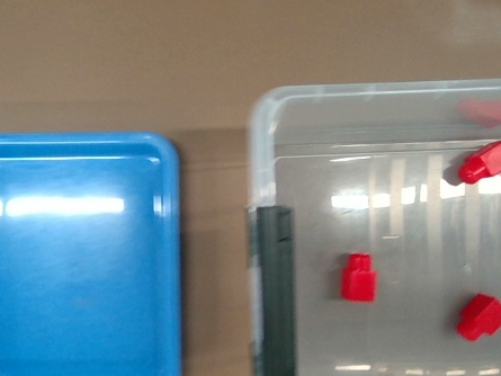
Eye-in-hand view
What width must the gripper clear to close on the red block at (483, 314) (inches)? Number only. 2.3
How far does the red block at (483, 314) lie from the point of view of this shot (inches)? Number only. 20.4
